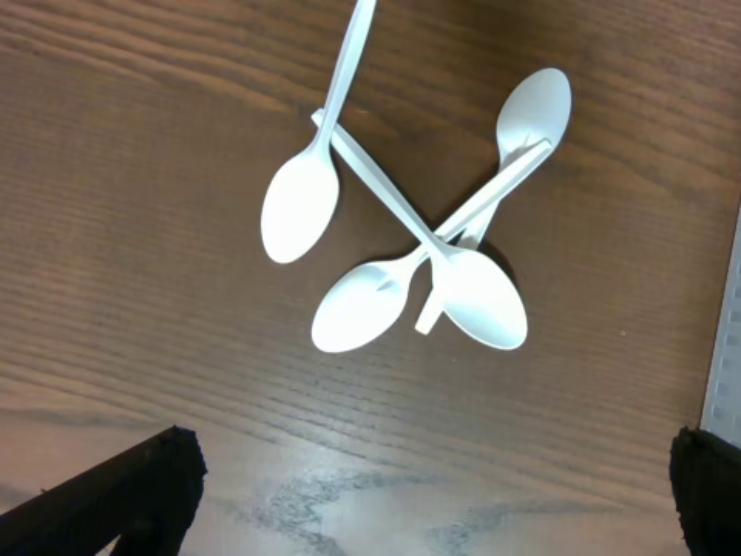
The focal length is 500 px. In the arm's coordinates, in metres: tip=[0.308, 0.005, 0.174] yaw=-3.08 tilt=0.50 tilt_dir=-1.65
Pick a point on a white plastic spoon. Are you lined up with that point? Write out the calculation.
White plastic spoon: at (360, 309)
Going straight down, the gripper lands at: (402, 352)
Error right in the picture ~ -0.023 m
Error up in the picture ~ 0.023 m
Picture right, in the arm's axes = (cos(yaw), sin(yaw)) = (cos(-3.08), sin(-3.08)) = (-0.998, -0.062)
Picture up, in the arm's axes = (-sin(yaw), cos(yaw)) = (0.062, -0.998)
Move = error right * picture right + error up * picture up = -0.023 * (-0.998, -0.062) + 0.023 * (0.062, -0.998) = (0.024, -0.022) m
New position = tip + move = (0.308, 0.005) + (0.024, -0.022) = (0.332, -0.017) m
Distance to move = sqrt(0.024**2 + (-0.022)**2) = 0.033 m
Lined up (within 0.02 m)? 0.033 >= 0.02, so no
